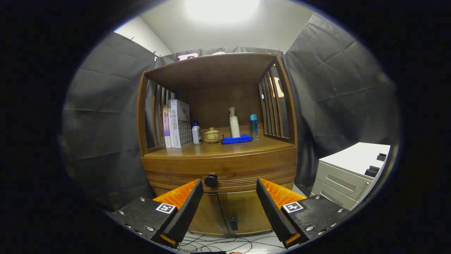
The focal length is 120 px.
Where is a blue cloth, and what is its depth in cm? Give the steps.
Location: (245, 138)
Endpoints: (221, 141), (251, 137)
Span in pixels = sqrt((251 - 221)^2 + (141 - 137)^2) = 30 px
Physical span: about 13.4 cm
Distance = focal length * physical span / span in pixels = 120 * 13.4 / 30 = 53.6 cm
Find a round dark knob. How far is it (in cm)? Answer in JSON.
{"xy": [210, 181], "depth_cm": 29.9}
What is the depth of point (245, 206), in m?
0.331
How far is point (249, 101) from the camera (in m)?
0.668
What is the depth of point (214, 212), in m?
0.332
